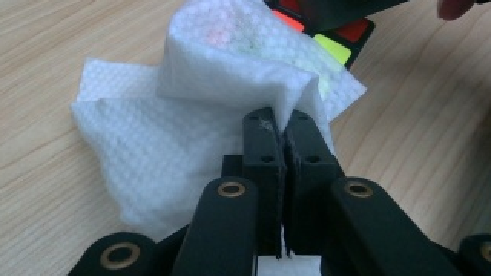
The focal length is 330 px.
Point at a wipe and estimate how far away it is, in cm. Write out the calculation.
Pixel: (144, 144)
Edge pixels: (97, 155), (315, 42)
Size in the image = sqrt((315 - 97)**2 + (155 - 42)**2) = 246 px
Physical size ~ 9.6 cm
Distance from the camera = focal length * physical size / size in the image = 330 * 9.6 / 246 = 12.9 cm
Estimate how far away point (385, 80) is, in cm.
18.7
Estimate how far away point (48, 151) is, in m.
0.147
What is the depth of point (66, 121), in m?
0.154
